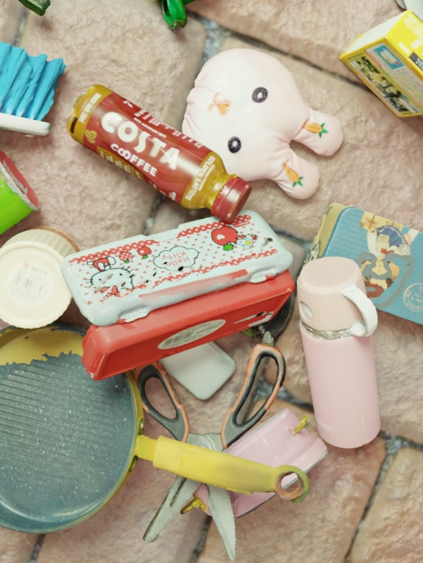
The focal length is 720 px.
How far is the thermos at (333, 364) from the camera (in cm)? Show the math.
Opposite edges: (334, 256), (347, 448)
Real size across the view ~ 18.3 cm
Size in the image = sqrt((347 - 334)**2 + (448 - 256)**2) = 192 px
Depth = focal length * real size / size in the image = 720 * 18.3 / 192 = 68.6 cm
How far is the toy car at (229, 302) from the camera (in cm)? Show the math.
Opposite edges: (147, 319), (291, 277)
Real size across the view ~ 14.9 cm
Size in the image = sqrt((291 - 147)**2 + (319 - 277)**2) = 150 px
Depth = focal length * real size / size in the image = 720 * 14.9 / 150 = 71.5 cm
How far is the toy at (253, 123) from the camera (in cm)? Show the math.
Opposite edges: (195, 78), (334, 153)
Real size across the view ~ 15.1 cm
Size in the image = sqrt((334 - 195)**2 + (153 - 78)**2) = 158 px
Depth = focal length * real size / size in the image = 720 * 15.1 / 158 = 68.8 cm
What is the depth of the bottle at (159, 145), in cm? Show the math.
Opposite edges: (74, 103), (243, 206)
Real size across the view ~ 18.0 cm
Size in the image = sqrt((243 - 74)**2 + (206 - 103)**2) = 198 px
Depth = focal length * real size / size in the image = 720 * 18.0 / 198 = 65.5 cm
